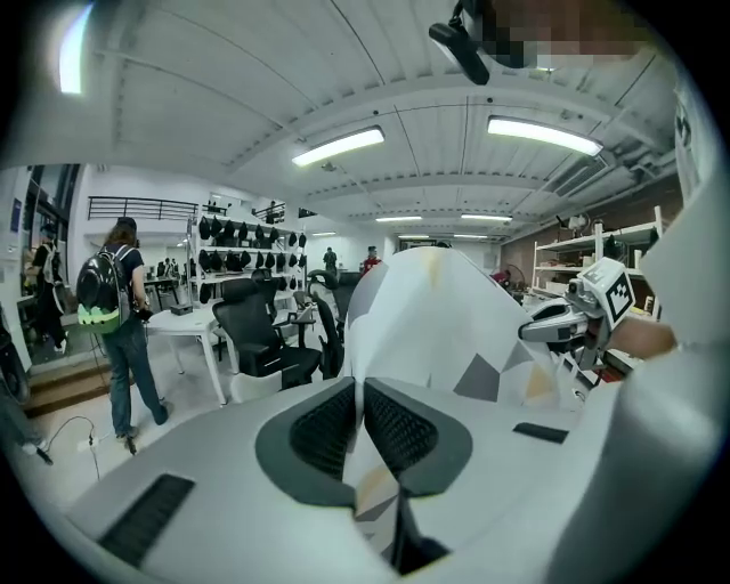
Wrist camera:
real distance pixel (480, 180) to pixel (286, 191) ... 3.9 m
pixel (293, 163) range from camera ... 2.4 m
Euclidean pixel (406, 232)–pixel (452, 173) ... 3.0 m
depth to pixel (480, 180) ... 2.3 m
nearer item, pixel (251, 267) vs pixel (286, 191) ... pixel (251, 267)
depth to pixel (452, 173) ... 2.5 m
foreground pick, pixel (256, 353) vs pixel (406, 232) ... pixel (256, 353)
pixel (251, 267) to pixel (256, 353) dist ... 2.1 m
